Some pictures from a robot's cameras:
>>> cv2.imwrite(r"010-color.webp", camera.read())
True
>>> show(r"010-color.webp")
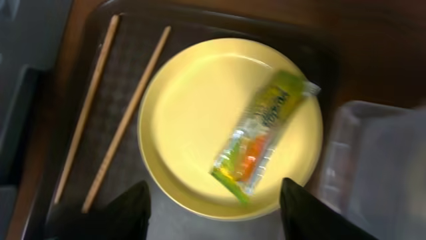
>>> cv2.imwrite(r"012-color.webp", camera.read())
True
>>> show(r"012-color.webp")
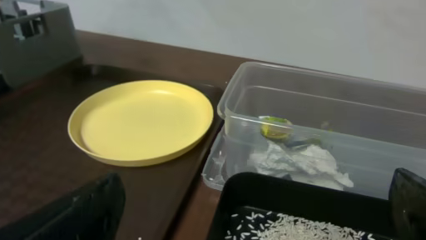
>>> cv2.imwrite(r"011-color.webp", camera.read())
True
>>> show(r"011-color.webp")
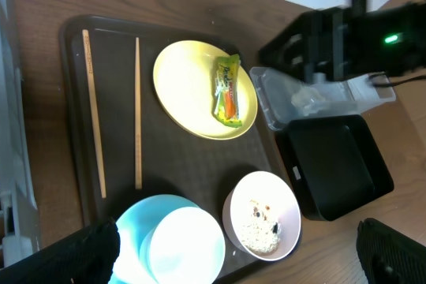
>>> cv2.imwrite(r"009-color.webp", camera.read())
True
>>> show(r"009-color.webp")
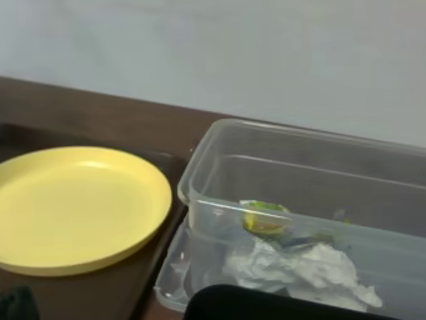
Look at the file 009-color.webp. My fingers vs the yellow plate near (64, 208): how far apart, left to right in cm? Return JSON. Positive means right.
{"right_cm": -15.7}

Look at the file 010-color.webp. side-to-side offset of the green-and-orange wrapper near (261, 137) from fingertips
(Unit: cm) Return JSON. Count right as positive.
{"right_cm": 5.0}

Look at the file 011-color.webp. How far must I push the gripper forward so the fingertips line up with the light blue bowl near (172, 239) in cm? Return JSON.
{"value_cm": 10.0}

